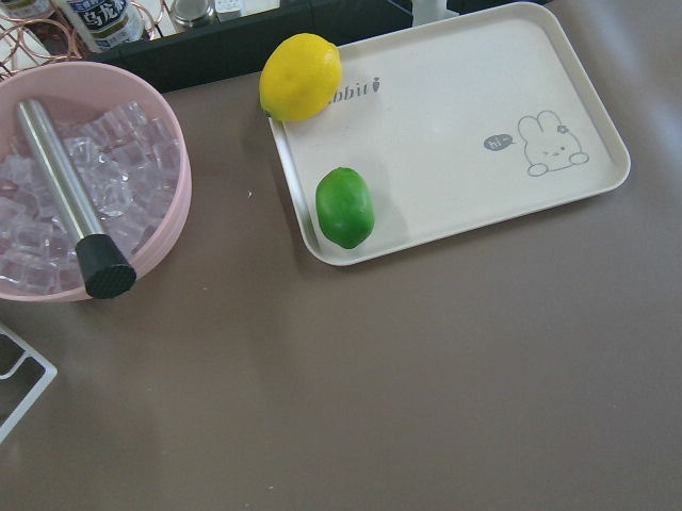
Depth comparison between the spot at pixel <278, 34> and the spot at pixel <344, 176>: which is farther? the spot at pixel <278, 34>
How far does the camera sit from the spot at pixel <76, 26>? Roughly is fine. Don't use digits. four hundred eighty millimetres
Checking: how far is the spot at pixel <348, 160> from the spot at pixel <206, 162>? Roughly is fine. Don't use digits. one hundred thirty-eight millimetres
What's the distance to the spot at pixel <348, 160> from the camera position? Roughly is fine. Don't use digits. four hundred seventy-one millimetres
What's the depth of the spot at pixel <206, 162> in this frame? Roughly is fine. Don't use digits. four hundred seventy-eight millimetres
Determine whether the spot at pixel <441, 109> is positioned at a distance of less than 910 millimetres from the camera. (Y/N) Y
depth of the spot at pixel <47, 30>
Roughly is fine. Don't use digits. five hundred forty-six millimetres
